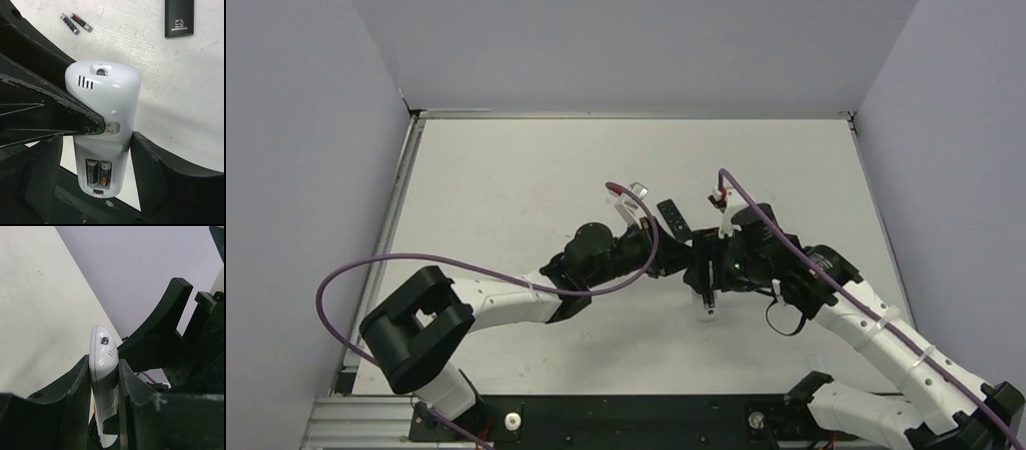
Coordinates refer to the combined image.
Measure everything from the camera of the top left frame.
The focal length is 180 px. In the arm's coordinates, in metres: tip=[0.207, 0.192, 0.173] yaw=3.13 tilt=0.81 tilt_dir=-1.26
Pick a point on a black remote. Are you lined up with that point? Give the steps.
Black remote: at (179, 17)
Going straight down, the gripper lands at: (95, 134)
Gap right in the picture ≈ 0.071 m
Gap up in the picture ≈ 0.140 m
Picture right, in the arm's axes = (cos(yaw), sin(yaw)) = (cos(3.13), sin(3.13)) = (-1.000, 0.012)
Picture up, in the arm's axes = (-sin(yaw), cos(yaw)) = (-0.012, -1.000)
Move = gap right × picture right + gap up × picture up = 0.071 × (-1.000, 0.012) + 0.140 × (-0.012, -1.000) = (-0.073, -0.139) m
New position = tip + move = (0.207, 0.192) + (-0.073, -0.139) = (0.134, 0.053) m
Length of the move = √((-0.073)² + (-0.139)²) = 0.157 m
Lined up (within 0.02 m)? 0.157 ≥ 0.02, so no
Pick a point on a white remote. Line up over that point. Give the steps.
White remote: at (103, 100)
Going straight down, the gripper lands at: (95, 134)
Gap right in the picture ≈ 0.018 m
Gap up in the picture ≈ 0.030 m
Picture right, in the arm's axes = (cos(yaw), sin(yaw)) = (cos(3.13), sin(3.13)) = (-1.000, 0.012)
Picture up, in the arm's axes = (-sin(yaw), cos(yaw)) = (-0.012, -1.000)
Move = gap right × picture right + gap up × picture up = 0.018 × (-1.000, 0.012) + 0.030 × (-0.012, -1.000) = (-0.018, -0.030) m
New position = tip + move = (0.207, 0.192) + (-0.018, -0.030) = (0.189, 0.162) m
Length of the move = √((-0.018)² + (-0.030)²) = 0.035 m
Lined up already (within 0.02 m)? 0.035 ≥ 0.02, so no
